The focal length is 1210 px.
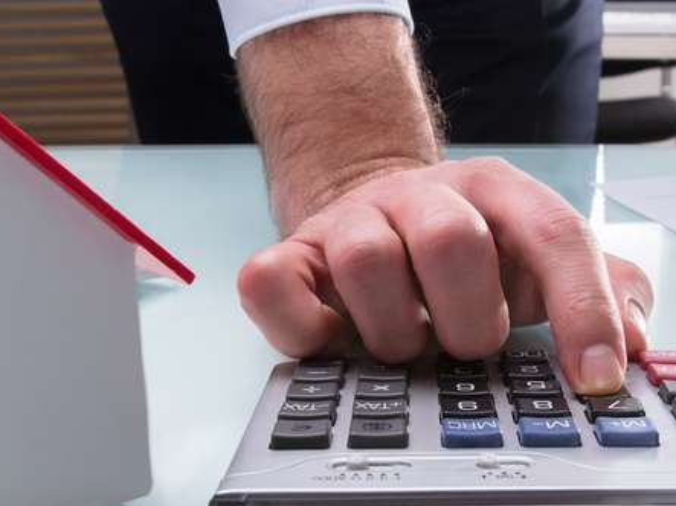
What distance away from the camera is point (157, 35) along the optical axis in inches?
36.4

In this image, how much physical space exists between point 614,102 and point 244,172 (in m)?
1.64

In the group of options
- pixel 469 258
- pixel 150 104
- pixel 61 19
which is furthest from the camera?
pixel 61 19

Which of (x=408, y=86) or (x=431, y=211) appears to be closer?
(x=431, y=211)

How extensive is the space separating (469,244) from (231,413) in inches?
3.7

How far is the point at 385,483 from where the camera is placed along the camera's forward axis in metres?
0.27

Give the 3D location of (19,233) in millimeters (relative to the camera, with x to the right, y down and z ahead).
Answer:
(-72, -4, 276)

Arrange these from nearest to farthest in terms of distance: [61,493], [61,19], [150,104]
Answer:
1. [61,493]
2. [150,104]
3. [61,19]

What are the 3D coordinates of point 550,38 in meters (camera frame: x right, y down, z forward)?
(0.16, -0.16, 0.91)

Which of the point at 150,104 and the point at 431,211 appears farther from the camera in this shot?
the point at 150,104

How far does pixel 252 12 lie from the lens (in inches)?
22.0

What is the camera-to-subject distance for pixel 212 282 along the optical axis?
1.71ft

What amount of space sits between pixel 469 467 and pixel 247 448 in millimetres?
53

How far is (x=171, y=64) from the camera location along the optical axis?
94 cm

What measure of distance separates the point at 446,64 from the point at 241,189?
0.92 feet

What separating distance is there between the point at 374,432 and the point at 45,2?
1889mm

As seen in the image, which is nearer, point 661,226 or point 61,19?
point 661,226

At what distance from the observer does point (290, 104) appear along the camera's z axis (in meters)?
0.53

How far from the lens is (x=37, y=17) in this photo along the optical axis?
2.07 m

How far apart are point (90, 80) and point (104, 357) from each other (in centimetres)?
189

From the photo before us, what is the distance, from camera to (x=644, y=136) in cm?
217

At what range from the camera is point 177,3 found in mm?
899

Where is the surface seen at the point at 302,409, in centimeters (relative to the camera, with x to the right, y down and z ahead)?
(-1, 4, 30)
